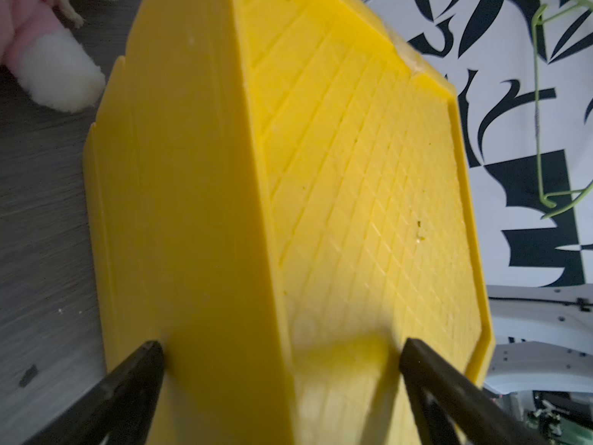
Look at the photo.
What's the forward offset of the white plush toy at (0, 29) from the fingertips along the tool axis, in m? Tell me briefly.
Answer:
Estimated 0.113m.
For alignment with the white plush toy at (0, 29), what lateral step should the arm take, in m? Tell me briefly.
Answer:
For the white plush toy at (0, 29): 0.160m to the left.
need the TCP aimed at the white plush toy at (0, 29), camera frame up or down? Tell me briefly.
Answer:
Direction: up.
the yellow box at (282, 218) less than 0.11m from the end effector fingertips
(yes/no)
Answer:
Yes
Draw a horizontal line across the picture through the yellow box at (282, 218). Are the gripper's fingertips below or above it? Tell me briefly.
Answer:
In the picture, the gripper's fingertips are below the yellow box at (282, 218).
